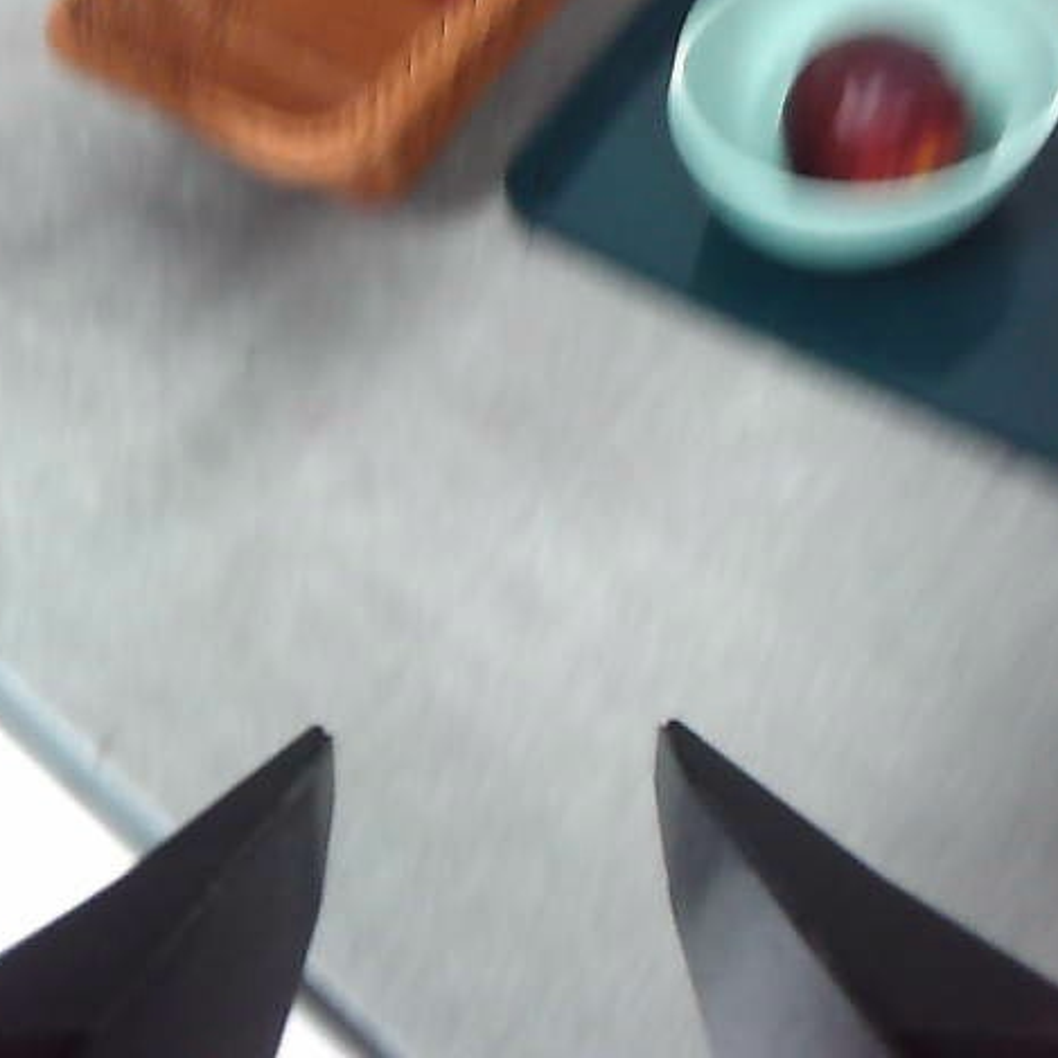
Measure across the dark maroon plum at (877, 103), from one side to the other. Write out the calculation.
True span: about 4.7 cm
Opposite edges: (877, 34), (877, 181)
Apparent span = 181 - 34 = 147 px
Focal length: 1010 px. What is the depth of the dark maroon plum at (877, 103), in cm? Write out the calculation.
Distance from the camera = focal length * true span / apparent span = 1010 * 4.7 / 147 = 32.3 cm
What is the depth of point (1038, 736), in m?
0.28
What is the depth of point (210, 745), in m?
0.34
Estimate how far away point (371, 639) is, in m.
0.34
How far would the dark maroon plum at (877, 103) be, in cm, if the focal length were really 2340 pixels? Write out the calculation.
Distance from the camera = focal length * true span / apparent span = 2340 * 4.7 / 147 = 74.8 cm
